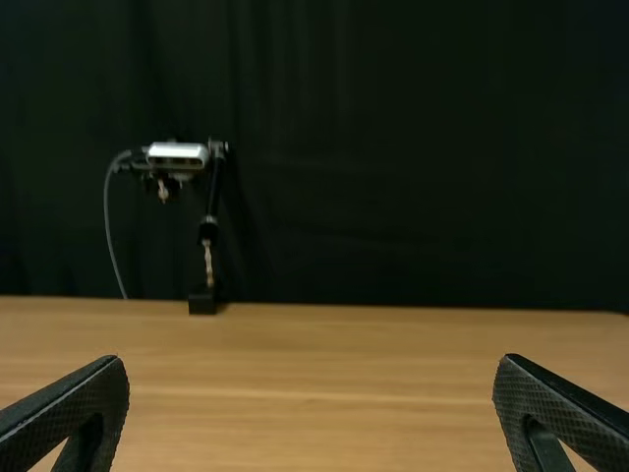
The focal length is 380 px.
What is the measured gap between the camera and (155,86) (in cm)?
67.9

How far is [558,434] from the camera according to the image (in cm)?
7.1

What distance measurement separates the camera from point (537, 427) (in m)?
0.080

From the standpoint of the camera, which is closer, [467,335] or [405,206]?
[467,335]

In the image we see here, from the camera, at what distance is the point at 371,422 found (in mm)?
403

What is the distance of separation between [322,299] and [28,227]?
2.029ft

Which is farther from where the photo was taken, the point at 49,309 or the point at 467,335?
the point at 49,309

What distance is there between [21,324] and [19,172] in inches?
12.50

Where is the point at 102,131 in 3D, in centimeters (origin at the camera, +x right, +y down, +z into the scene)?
(-38.4, -19.9, 70.7)

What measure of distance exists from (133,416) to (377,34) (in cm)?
64.8

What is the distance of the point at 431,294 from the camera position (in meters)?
0.739

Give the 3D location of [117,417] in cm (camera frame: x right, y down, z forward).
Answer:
(-4.6, 4.3, 9.1)

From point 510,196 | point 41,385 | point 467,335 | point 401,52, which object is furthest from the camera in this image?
point 510,196

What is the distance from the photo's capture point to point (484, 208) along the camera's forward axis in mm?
683

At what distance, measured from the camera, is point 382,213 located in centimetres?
70.8

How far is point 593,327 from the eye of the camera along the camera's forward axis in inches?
23.06

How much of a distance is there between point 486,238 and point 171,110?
2.035 ft

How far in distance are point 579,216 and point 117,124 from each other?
85.0cm

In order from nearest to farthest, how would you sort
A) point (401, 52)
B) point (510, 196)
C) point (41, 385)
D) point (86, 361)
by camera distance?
1. point (41, 385)
2. point (86, 361)
3. point (401, 52)
4. point (510, 196)

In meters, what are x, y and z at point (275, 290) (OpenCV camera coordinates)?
(-0.066, 0.107, 0.778)

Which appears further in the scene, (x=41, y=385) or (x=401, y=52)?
(x=401, y=52)

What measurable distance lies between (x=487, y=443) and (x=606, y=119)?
564 mm

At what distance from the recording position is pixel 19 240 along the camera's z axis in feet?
2.569
